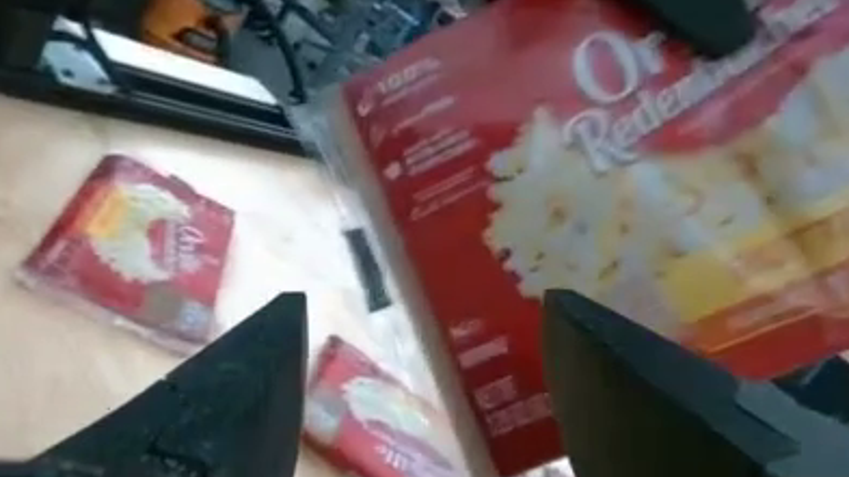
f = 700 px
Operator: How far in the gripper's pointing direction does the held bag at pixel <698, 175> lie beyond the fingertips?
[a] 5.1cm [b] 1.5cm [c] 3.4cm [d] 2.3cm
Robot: a
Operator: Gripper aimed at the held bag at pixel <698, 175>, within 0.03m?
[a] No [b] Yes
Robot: a
